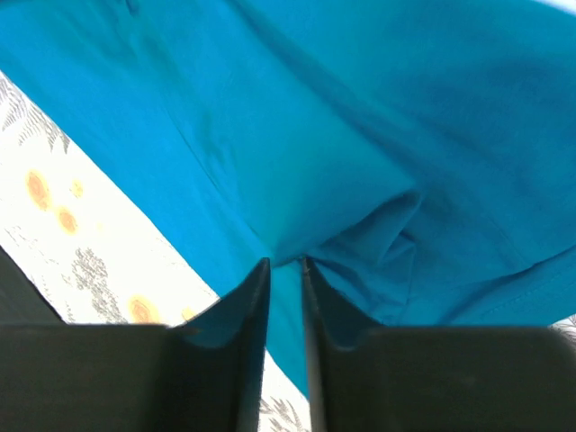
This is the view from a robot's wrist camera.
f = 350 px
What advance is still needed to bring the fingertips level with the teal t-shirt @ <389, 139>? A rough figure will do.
Around 5 cm
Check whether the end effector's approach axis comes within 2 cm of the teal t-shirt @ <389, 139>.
No
